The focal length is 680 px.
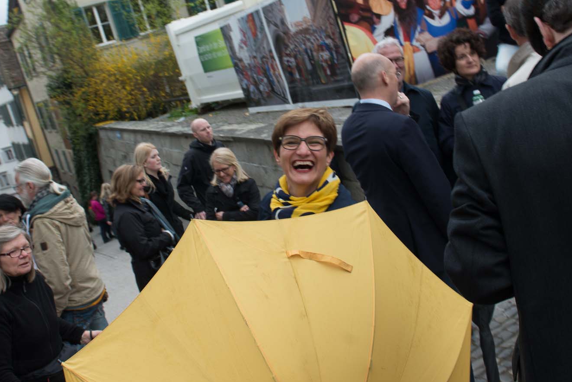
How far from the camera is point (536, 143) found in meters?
1.69

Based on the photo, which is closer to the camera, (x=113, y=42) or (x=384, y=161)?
(x=384, y=161)

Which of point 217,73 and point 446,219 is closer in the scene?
point 446,219

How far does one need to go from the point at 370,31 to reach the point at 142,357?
8198 millimetres

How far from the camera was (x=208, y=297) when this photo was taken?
7.29ft

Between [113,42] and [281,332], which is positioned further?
[113,42]

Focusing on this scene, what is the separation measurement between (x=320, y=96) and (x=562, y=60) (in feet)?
29.3

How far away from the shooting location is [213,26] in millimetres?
16195

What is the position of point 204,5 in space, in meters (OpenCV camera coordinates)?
(-3.77, -8.58, 31.01)

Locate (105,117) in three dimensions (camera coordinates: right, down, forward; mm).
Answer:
(-6386, -2614, 23819)

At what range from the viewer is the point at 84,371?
7.29 feet

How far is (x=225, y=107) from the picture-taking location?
17367 mm

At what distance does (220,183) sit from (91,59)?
19879 mm

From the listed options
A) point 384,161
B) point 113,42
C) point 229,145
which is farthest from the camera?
point 113,42

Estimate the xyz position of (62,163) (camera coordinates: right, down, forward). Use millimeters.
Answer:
(-12641, -1549, 38268)

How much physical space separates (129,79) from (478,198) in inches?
879

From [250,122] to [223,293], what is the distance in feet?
31.0

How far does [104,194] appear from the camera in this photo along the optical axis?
570cm

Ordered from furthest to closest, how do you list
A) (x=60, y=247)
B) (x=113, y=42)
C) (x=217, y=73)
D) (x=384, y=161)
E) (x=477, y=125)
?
(x=113, y=42) > (x=217, y=73) > (x=60, y=247) > (x=384, y=161) > (x=477, y=125)

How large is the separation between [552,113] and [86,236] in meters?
3.69

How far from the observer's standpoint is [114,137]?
21.7 m

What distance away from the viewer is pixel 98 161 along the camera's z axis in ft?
81.1

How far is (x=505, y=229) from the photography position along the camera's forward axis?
1770 millimetres
